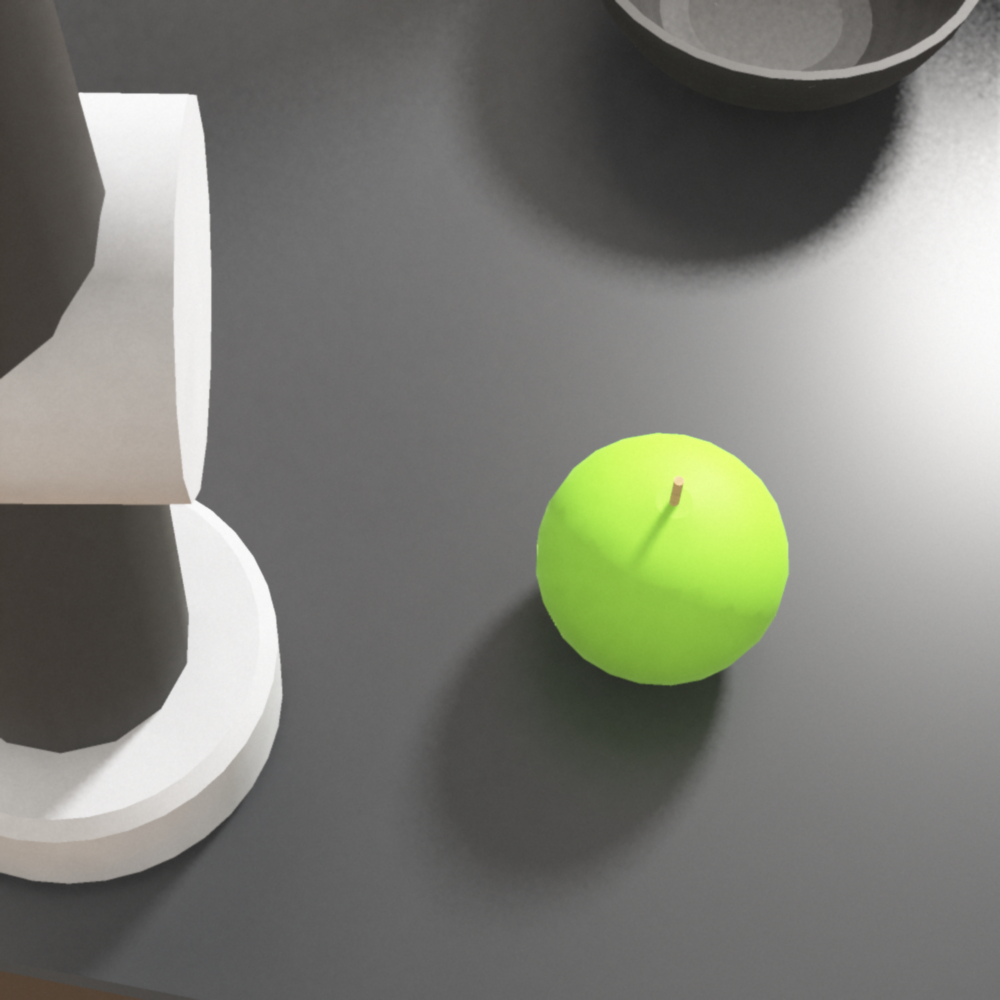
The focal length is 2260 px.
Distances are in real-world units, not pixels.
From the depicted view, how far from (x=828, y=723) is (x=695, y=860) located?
51 mm

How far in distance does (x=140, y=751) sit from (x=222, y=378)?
0.130 metres

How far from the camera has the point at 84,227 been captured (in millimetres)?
364

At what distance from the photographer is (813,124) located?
667mm

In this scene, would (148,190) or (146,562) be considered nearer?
(148,190)

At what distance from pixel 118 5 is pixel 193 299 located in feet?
0.969

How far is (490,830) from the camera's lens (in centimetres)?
55.4

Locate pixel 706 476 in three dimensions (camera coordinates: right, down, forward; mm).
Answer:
(50, -6, 541)

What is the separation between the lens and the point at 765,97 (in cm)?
62.9

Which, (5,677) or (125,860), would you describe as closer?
(5,677)

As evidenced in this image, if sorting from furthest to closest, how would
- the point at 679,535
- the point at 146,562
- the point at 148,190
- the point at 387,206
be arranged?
1. the point at 387,206
2. the point at 679,535
3. the point at 146,562
4. the point at 148,190

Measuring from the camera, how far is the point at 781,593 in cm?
55.1

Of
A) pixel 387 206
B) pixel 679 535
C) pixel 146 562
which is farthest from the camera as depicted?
pixel 387 206

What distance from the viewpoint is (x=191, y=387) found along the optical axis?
1.342 feet

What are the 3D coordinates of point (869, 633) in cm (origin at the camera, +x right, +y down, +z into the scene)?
(9.6, 3.5, 58.5)

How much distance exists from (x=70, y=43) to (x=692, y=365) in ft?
0.694

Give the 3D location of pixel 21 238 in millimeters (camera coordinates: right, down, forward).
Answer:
(-73, -40, 342)

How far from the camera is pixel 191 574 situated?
1.792ft

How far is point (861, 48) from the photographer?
2.219 ft

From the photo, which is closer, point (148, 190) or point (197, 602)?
point (148, 190)

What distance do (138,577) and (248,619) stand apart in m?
0.070

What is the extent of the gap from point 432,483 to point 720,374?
8.7cm

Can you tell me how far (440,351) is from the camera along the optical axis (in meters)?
0.623
